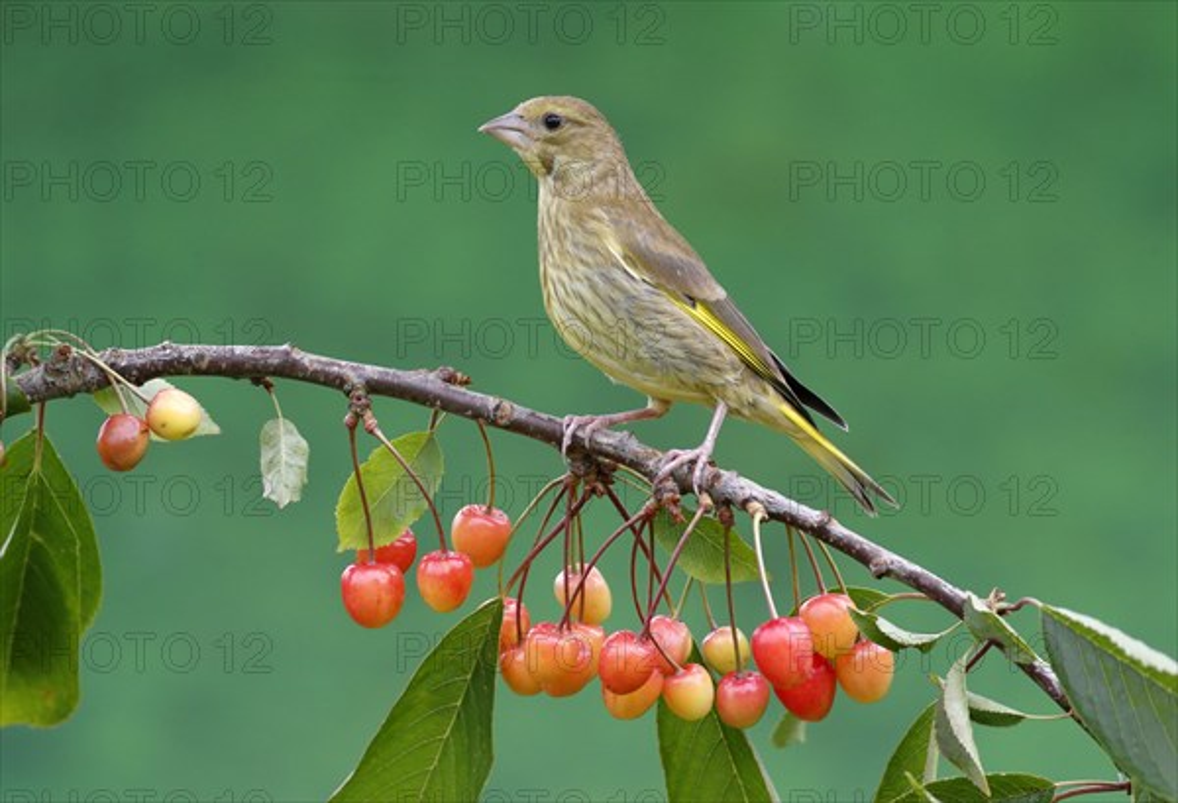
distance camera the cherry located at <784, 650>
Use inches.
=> 27.9 in
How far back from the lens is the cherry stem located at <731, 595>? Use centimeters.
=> 70.8 cm
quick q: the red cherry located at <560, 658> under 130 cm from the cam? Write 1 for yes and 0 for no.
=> 1
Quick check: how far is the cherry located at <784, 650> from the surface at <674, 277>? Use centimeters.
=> 27.0 cm
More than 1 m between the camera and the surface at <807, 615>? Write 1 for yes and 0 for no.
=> 0
